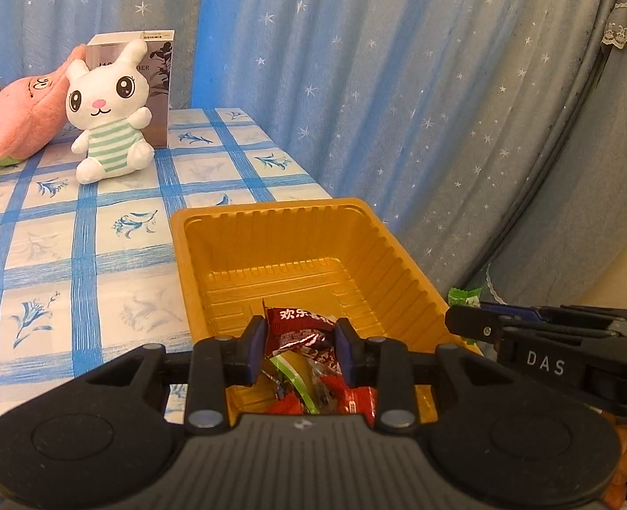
Q: How much extra distance from the camera does the point at [315, 121] have compared with the point at [48, 376]?
A: ~55.5 cm
Q: Of the point at [106, 371] and the point at [224, 134], which has the smaller depth?
A: the point at [106, 371]
Q: What depth would a depth sensor at the camera report for the point at [280, 70]?
A: ~64.7 cm
Q: Figure out whether the point at [458, 317] or the point at [371, 181] is nearer the camera.
A: the point at [458, 317]
